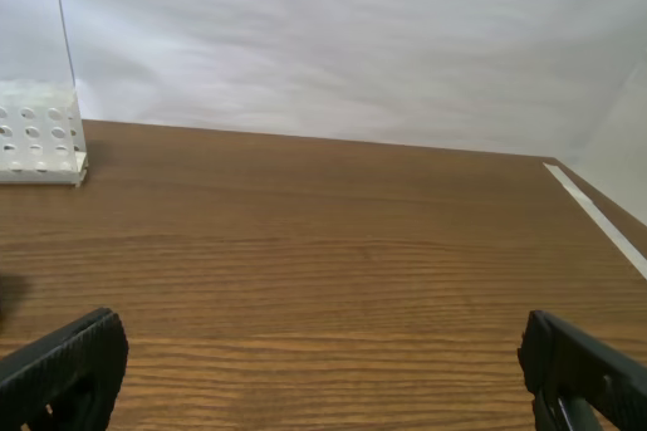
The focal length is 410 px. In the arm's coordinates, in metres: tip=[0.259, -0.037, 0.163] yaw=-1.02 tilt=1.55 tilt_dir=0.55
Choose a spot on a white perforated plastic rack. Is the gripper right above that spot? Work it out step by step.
White perforated plastic rack: at (1, 125)
Going straight down, the gripper lands: below the image
Offset right in the image ≈ -0.300 m
Offset up in the image ≈ 0.297 m
Image right, in the arm's axes = (cos(yaw), sin(yaw)) = (cos(-1.02), sin(-1.02)) = (0.523, -0.852)
Image up, in the arm's axes = (-sin(yaw), cos(yaw)) = (0.852, 0.523)
Move = offset right × image right + offset up × image up = -0.300 × (0.523, -0.852) + 0.297 × (0.852, 0.523) = (0.096, 0.411) m
Target = tip + move = (0.259, -0.037) + (0.096, 0.411) = (0.355, 0.374) m
Length of the move = √(0.096² + 0.411²) = 0.422 m
Lined up (within 0.02 m)? 0.422 ≥ 0.02, so no
